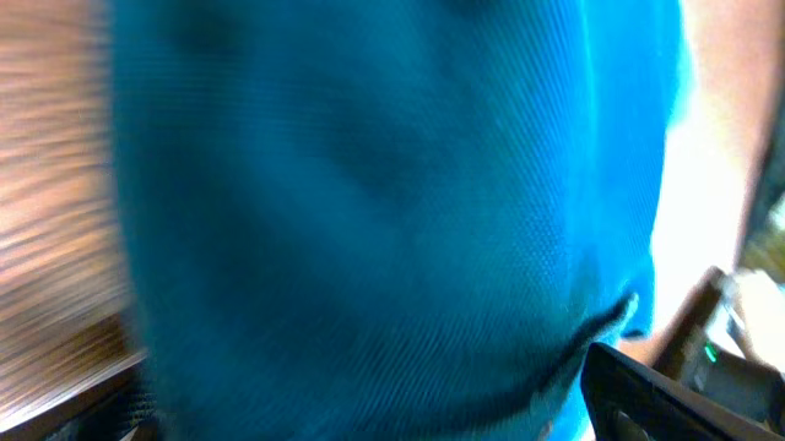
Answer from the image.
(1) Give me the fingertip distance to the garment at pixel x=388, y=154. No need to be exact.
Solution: 0.05 meters.
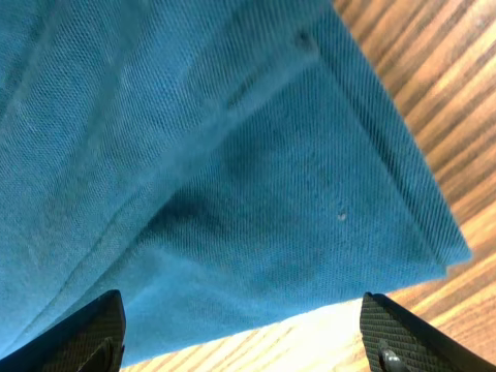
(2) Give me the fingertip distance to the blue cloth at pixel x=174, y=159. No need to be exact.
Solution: 0.06 meters.
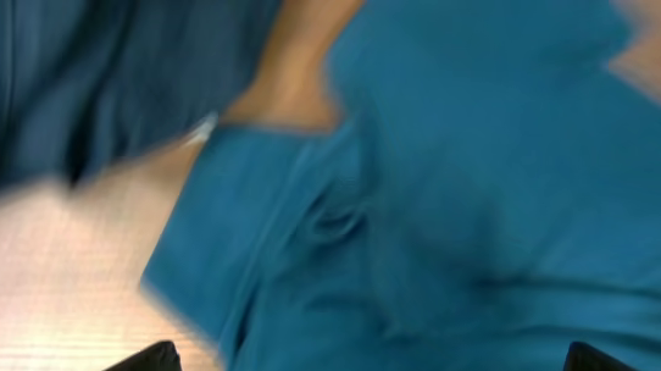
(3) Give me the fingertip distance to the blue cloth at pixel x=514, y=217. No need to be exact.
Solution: 0.31 meters.
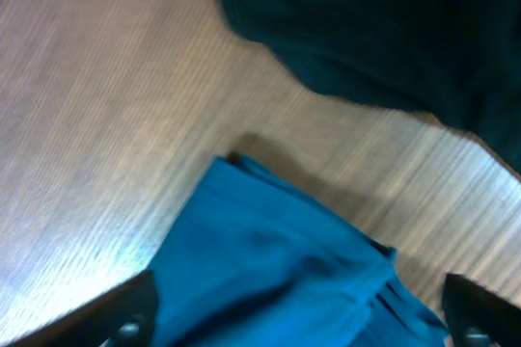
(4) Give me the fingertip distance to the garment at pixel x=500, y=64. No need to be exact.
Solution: 0.16 meters.
